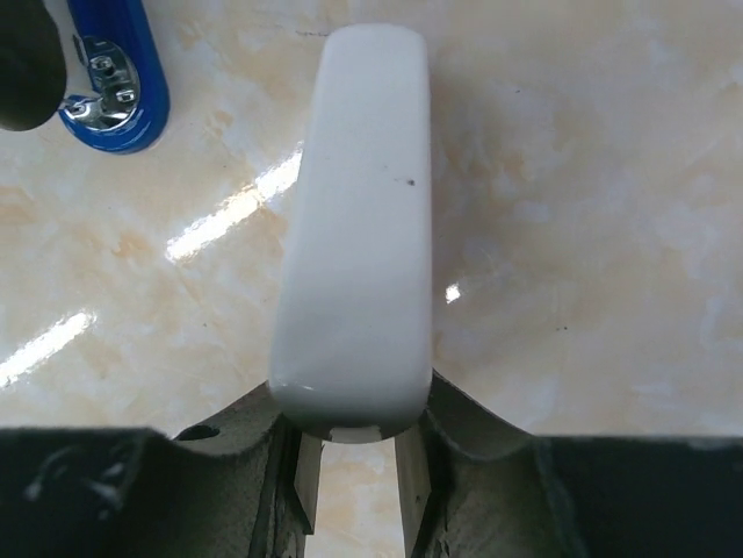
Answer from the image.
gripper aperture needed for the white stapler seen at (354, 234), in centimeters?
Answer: 2.8 centimeters
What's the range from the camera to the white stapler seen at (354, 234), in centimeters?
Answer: 8.7 centimeters
